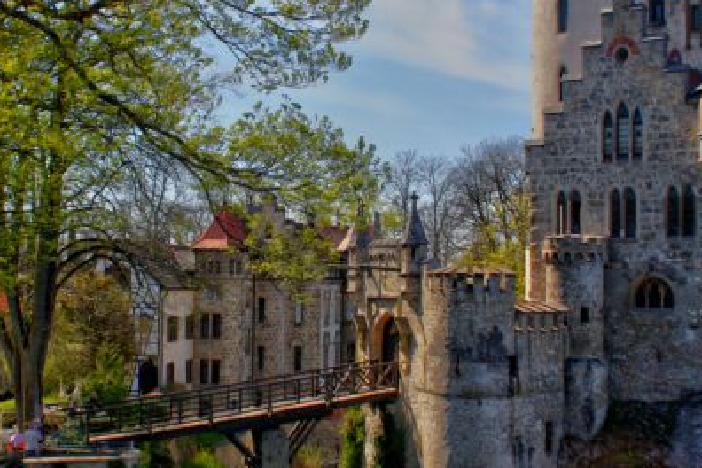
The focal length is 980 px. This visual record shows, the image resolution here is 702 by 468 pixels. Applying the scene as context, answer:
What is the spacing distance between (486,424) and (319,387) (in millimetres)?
5041

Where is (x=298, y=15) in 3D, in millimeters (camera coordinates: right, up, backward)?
(-715, 2963, -13101)

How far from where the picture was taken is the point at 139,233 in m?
26.0

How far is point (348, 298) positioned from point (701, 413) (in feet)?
72.7

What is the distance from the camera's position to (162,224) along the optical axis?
25831 millimetres

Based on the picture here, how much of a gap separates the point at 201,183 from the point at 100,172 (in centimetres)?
714

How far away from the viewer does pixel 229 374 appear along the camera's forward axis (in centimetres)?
4386

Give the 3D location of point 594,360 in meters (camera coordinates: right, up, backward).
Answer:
(7.37, -3.84, -30.54)

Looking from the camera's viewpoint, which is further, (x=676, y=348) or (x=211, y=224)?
(x=211, y=224)

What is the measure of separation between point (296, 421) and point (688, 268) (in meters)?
12.8

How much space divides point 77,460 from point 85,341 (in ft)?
59.3

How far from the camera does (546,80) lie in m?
37.3

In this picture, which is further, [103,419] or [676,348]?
[676,348]

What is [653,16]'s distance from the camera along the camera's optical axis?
34.8 m

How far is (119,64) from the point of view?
14619 millimetres

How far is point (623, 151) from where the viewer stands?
31.3 meters

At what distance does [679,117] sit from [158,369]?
23.0 metres

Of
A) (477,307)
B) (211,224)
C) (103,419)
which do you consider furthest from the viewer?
(211,224)

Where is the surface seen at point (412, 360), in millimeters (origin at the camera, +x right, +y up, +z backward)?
(1743, -3680, -28786)

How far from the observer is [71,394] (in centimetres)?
3449

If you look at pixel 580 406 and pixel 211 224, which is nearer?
pixel 580 406

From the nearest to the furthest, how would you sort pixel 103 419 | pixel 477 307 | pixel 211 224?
1. pixel 103 419
2. pixel 477 307
3. pixel 211 224

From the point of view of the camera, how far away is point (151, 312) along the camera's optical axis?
41.8m
